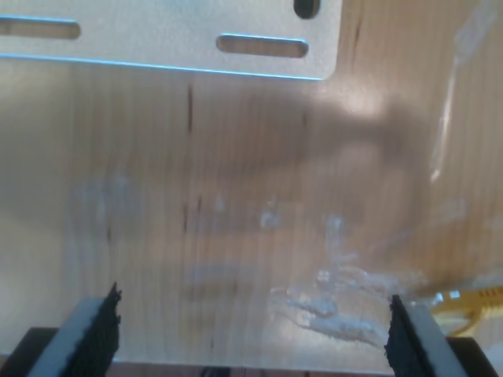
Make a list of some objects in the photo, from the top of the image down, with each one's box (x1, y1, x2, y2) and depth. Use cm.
silver metal plate: [0, 0, 342, 79], 16.4 cm
yellow cable connector: [430, 287, 503, 336], 19.0 cm

